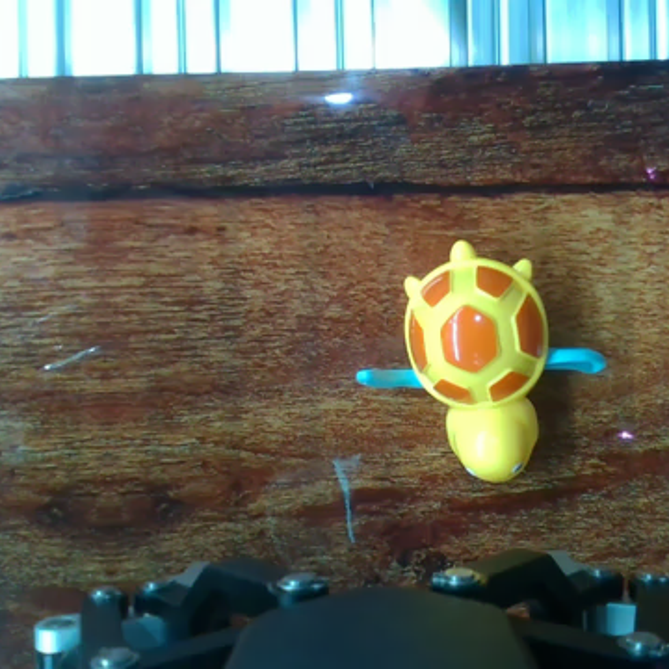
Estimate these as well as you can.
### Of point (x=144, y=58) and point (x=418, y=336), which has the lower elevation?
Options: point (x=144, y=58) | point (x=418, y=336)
point (x=144, y=58)

